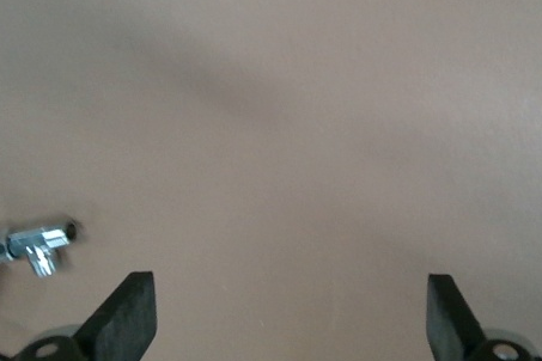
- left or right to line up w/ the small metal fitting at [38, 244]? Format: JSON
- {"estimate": "left"}
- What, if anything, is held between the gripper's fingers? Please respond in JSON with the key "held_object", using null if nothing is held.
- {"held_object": null}
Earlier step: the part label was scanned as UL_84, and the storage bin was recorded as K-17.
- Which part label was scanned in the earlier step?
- The part label scanned in the earlier step was UL_84.
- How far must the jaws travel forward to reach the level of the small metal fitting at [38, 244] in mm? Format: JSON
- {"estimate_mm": 181}
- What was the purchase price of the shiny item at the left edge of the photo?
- The photo does not show what the item cost, so its price cannot be determined.
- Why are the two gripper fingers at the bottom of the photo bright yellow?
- The two gripper fingers are not bright yellow; they are dark, nearly black.
